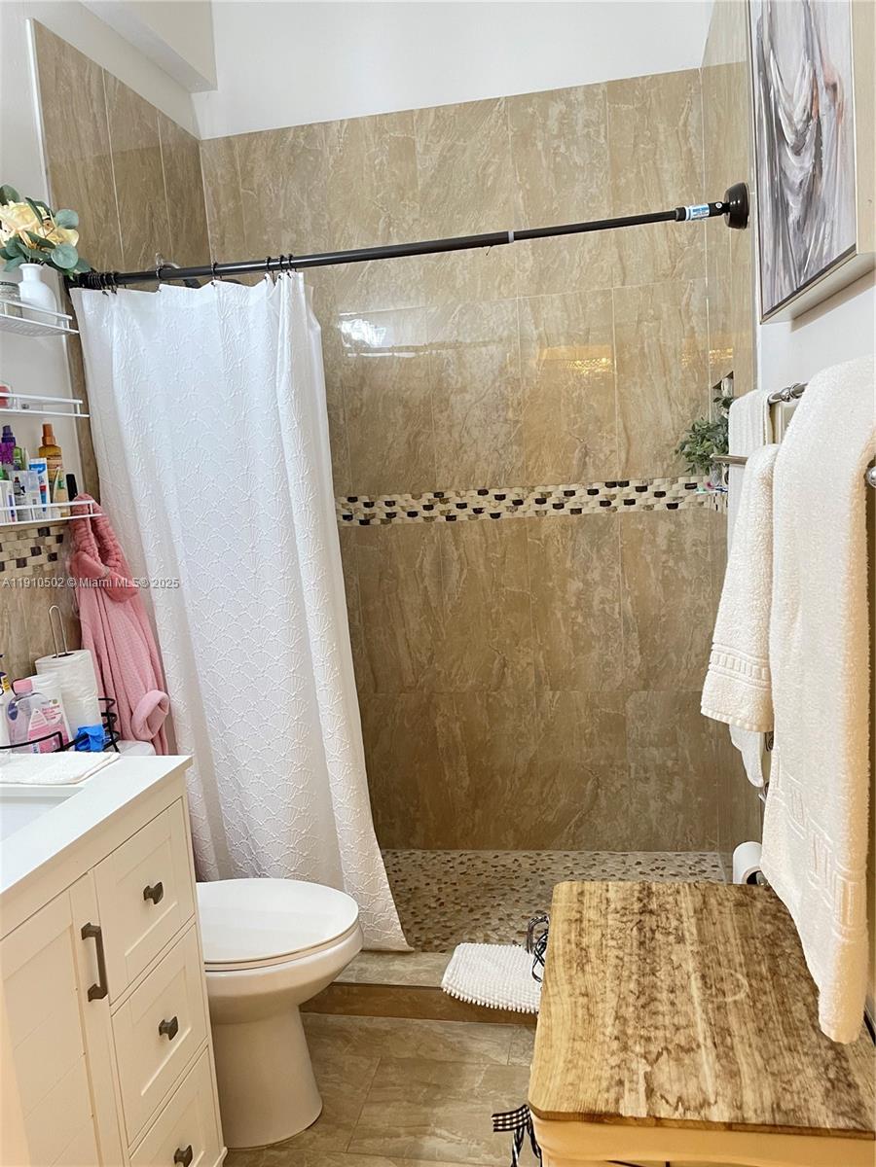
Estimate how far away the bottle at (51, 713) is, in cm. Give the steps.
Opposite edges: (47, 675), (49, 736)
True span ≈ 13.1 cm
Span in pixels = √((49 − 47)² + (736 − 675)²) = 61 px
Focal length ≈ 880 px
Depth = focal length × true span ÷ span in pixels = 880 × 13.1 ÷ 61 = 189.0 cm
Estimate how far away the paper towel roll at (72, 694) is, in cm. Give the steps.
Opposite edges: (59, 654), (93, 725)
True span ≈ 18.2 cm
Span in pixels = √((93 − 59)² + (725 − 654)²) = 79 px
Depth = focal length × true span ÷ span in pixels = 880 × 18.2 ÷ 79 = 202.7 cm
